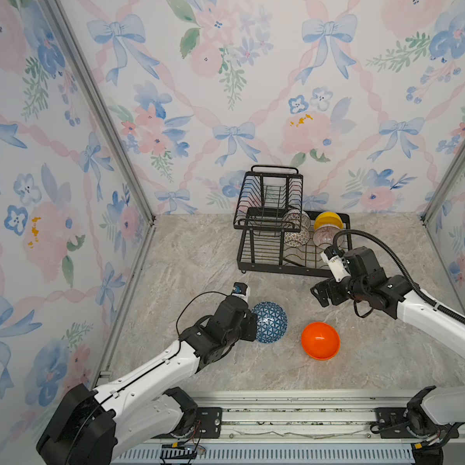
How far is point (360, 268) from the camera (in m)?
0.647
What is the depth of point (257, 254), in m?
1.110
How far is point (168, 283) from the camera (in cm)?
102.1
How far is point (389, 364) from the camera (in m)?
0.857
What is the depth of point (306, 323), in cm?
93.6
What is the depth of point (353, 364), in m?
0.855
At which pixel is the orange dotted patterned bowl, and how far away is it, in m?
(301, 238), 1.122 m
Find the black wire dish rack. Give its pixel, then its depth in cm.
(276, 236), 90.3 cm
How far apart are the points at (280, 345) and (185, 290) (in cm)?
37.6
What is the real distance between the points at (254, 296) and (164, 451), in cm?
48.7
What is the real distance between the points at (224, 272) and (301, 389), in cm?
46.7
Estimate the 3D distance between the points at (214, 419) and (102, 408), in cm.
40.1
